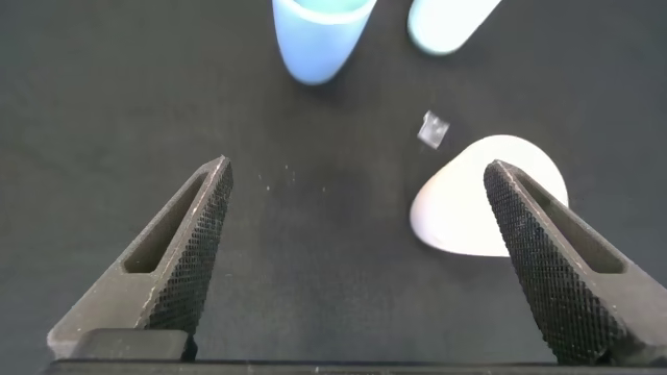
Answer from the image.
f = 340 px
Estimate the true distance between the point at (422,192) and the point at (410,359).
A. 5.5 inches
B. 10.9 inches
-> A
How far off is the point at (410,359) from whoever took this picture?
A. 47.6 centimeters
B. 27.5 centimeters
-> B
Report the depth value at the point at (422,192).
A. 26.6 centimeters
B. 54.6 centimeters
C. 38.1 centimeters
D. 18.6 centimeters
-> A
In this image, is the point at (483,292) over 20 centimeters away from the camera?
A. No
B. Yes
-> B
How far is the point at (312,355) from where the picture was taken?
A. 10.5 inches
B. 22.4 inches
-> A
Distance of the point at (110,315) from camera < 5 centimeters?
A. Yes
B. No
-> B
